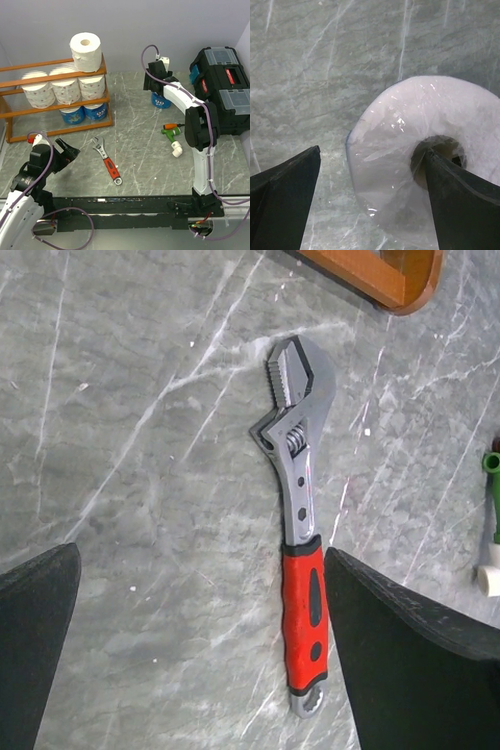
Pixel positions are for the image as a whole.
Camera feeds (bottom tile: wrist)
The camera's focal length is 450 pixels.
With respect to the fingers, the wrench seen at (296, 474) is located on the right.
The axial distance from the jaws to the wrench seen at (296, 474) is 106 millimetres.
